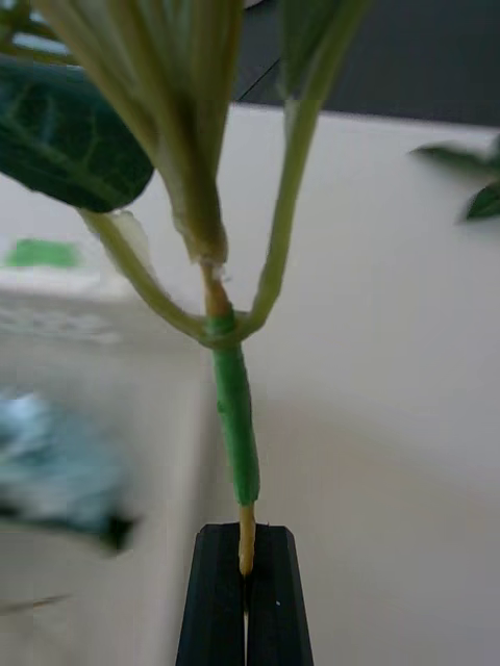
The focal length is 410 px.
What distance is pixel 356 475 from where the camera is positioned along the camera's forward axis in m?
0.329

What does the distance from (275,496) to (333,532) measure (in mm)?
53

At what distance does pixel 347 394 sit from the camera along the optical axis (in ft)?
1.123

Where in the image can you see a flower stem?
(236, 415)

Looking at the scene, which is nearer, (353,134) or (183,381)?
(183,381)

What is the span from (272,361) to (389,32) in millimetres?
1512

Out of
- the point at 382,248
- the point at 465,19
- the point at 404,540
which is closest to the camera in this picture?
the point at 404,540

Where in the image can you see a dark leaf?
[61, 141]

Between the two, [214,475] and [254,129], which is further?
[254,129]

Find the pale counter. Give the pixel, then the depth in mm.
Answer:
(396, 415), 337 mm

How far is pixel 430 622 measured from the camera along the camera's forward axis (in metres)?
0.304

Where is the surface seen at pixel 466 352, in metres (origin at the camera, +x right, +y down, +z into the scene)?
(0.185, 0.016, 0.345)

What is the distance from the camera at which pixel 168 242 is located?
379mm

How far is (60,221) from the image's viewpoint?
0.390 m

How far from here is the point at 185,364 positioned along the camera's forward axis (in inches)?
13.63

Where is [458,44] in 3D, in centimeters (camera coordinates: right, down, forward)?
(69.3, -95.2, 132.7)

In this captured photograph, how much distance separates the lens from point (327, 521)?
0.322 meters

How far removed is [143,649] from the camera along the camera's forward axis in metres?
0.278

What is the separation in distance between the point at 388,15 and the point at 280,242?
1.484m

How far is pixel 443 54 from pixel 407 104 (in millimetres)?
222
